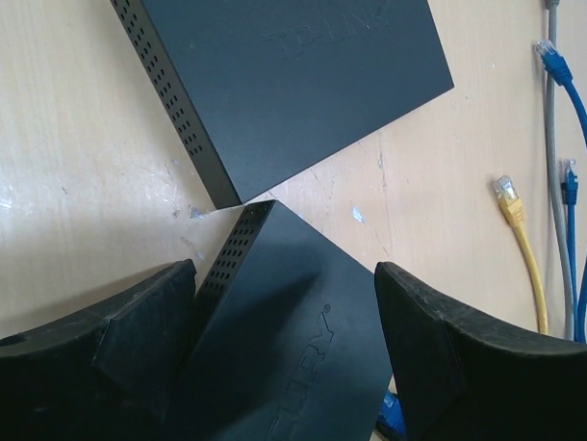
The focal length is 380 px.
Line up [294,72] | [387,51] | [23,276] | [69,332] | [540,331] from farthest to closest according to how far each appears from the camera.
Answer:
[540,331]
[387,51]
[294,72]
[23,276]
[69,332]

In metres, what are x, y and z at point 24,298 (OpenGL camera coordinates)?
(-0.086, -0.025, -0.120)

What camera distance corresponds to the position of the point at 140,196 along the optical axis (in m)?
0.14

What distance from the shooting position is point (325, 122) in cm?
16.0

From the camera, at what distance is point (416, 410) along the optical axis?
99 mm

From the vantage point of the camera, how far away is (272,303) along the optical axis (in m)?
0.14

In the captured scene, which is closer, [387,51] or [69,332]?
[69,332]

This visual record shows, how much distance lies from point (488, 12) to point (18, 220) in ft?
1.10

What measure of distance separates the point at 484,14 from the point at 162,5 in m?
0.26

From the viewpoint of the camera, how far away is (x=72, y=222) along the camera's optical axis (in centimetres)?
12.8

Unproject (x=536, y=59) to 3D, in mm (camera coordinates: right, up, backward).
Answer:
(218, 144, -333)

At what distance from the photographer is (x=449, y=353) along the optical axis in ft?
0.25

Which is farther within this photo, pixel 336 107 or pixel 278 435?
pixel 336 107

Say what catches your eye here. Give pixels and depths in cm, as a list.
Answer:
- switch (289,347): 14.4 cm

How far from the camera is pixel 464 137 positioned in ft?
0.86

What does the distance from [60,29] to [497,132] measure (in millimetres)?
287

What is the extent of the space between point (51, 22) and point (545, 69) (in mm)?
387

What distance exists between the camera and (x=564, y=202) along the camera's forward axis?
339mm
